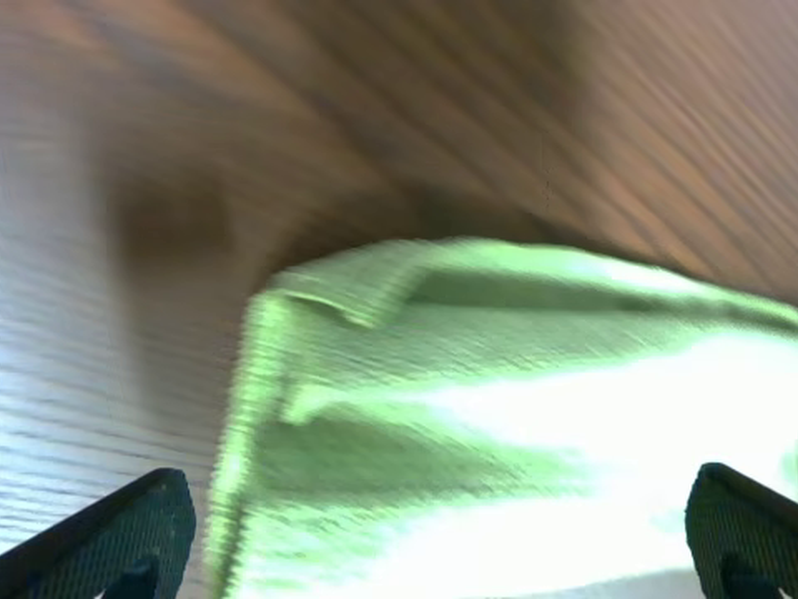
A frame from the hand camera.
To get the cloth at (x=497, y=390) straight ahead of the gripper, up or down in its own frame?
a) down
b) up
a
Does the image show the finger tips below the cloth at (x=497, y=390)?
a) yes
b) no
a
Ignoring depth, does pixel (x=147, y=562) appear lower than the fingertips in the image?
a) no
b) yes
b
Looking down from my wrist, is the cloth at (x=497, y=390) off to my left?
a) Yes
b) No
b
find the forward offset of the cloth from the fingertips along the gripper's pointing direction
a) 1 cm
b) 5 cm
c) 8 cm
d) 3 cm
c
